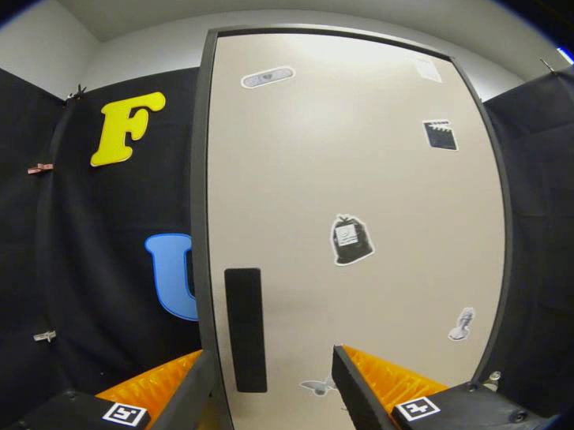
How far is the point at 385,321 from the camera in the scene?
236 mm

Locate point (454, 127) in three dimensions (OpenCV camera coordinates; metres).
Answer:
(0.216, -0.136, 0.266)

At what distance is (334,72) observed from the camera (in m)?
0.267

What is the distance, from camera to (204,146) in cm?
24.5

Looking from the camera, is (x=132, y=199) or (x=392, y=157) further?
(x=132, y=199)

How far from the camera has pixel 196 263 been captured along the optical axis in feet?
0.765

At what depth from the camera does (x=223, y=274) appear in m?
0.231

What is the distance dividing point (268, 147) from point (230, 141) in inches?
1.54

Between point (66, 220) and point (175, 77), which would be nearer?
point (66, 220)

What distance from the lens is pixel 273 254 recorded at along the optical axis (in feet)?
0.777

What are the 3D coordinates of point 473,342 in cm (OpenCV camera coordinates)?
(26.4, 18.9, 24.4)

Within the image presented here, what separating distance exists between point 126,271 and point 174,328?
0.850 ft

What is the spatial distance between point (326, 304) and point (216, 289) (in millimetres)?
107

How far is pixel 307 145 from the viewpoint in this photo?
251 millimetres

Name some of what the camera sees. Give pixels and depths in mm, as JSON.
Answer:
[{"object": "tall beige shoe cabinet door", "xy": [351, 184], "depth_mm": 248}, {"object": "black vertical handle", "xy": [245, 329], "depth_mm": 225}]

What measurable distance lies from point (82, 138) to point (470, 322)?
1282mm

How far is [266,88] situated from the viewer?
0.259 m

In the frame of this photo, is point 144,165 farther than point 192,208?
Yes
